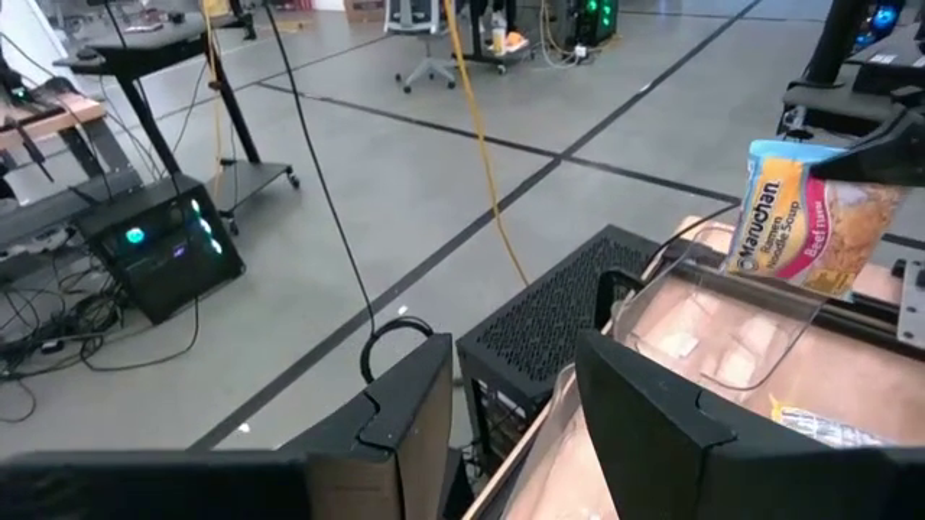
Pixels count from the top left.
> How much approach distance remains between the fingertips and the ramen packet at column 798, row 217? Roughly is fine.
32 centimetres forward.
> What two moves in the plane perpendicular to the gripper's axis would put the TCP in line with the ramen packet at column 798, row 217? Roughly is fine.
It's 29 centimetres to the right and 5 centimetres down in the gripper's frame.
